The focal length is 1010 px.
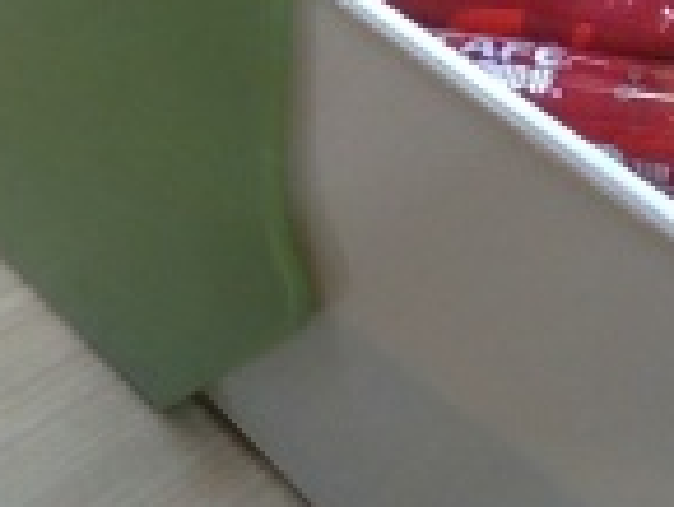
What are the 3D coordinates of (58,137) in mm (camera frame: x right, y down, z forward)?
(-46, -19, 162)

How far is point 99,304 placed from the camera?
0.617 ft

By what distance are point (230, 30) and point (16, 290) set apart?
11.6 cm

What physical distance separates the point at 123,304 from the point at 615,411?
0.106 m

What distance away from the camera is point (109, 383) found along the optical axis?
0.201 metres

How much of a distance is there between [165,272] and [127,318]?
2.5 centimetres

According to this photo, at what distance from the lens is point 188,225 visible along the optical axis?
0.147 metres

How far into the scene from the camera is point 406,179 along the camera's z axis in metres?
0.101

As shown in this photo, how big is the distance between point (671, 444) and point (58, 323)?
0.144 m

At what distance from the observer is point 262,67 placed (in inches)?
4.52

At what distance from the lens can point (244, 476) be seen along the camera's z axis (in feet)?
0.634

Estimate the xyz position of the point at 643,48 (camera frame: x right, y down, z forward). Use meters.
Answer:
(0.041, -0.028, 0.143)

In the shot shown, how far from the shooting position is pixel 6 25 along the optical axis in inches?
6.03

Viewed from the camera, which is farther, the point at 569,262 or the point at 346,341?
the point at 346,341

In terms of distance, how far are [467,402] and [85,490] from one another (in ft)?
0.319

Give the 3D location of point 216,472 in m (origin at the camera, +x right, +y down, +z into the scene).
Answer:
(-0.024, 0.042, 0.193)

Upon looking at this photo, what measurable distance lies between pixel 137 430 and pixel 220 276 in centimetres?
6.1

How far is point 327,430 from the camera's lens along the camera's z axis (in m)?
0.163

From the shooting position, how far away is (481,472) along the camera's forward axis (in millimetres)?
128

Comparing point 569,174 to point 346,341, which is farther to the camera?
point 346,341
